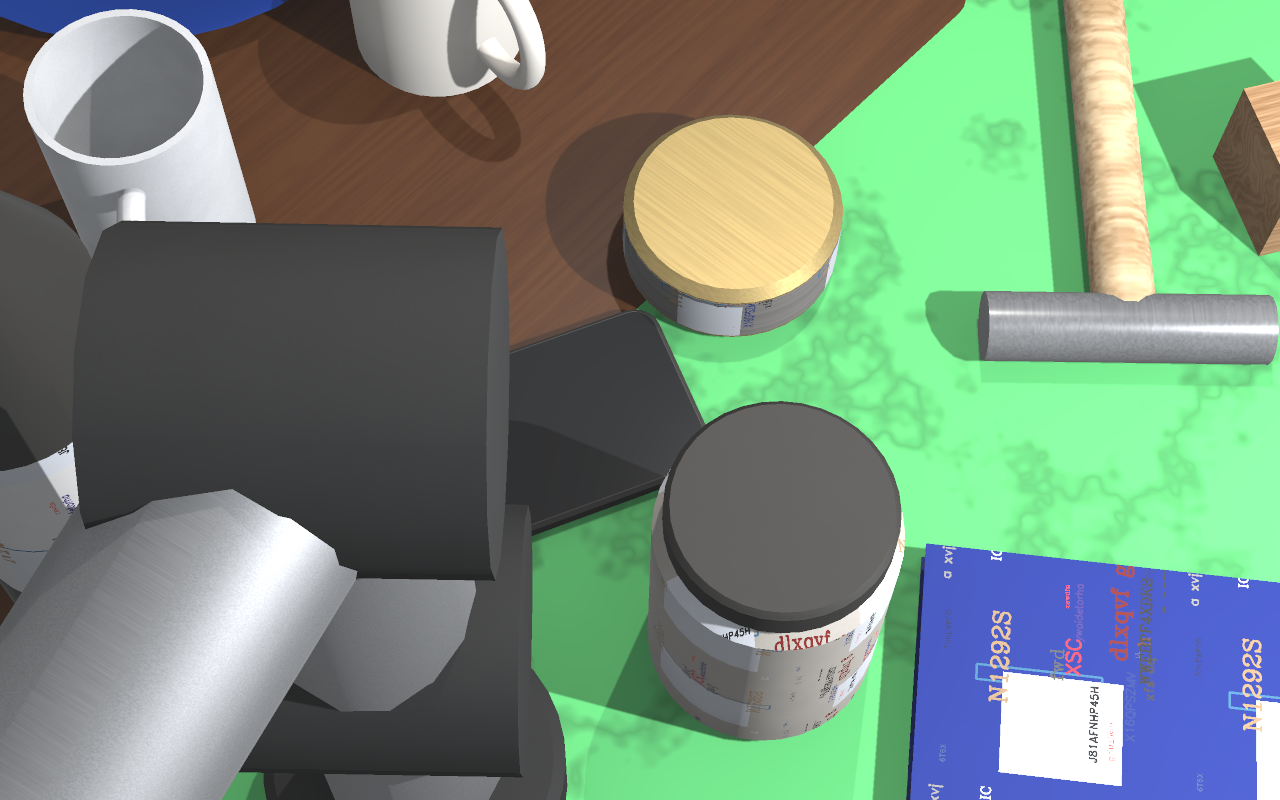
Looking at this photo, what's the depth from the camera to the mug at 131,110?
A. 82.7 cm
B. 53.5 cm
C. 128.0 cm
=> A
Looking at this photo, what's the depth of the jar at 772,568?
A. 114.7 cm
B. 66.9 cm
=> B
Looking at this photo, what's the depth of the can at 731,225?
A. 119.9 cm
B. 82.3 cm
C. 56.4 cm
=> B
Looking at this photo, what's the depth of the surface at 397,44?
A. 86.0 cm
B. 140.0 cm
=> A
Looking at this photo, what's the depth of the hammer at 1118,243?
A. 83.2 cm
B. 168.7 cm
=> A
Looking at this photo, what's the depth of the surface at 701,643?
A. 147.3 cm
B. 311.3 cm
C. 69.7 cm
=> C
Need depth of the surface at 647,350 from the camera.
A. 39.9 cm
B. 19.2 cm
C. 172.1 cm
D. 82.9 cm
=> D
